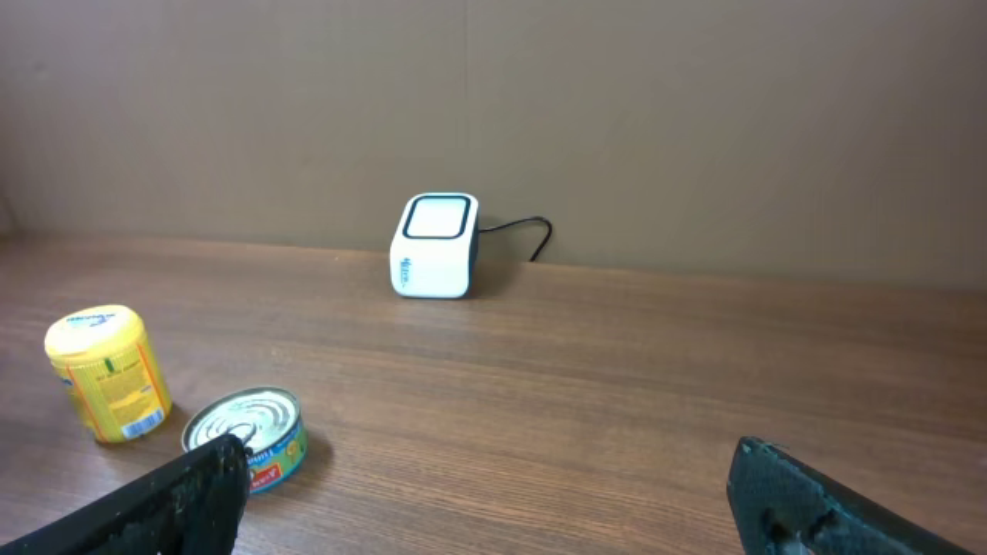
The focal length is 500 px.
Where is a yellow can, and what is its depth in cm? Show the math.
Location: (97, 347)
Opposite edges: (83, 310), (136, 435)
Size in the image = √((136 − 83)² + (435 − 310)²) = 136 px
Actual size ≈ 9.8 cm
Distance from the camera = focal length × actual size / size in the image = 500 × 9.8 / 136 = 36.0 cm
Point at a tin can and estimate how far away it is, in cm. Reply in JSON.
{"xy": [255, 415], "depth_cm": 34.0}
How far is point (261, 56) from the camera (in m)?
0.638
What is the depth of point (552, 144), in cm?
59.6
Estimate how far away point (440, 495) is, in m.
0.313
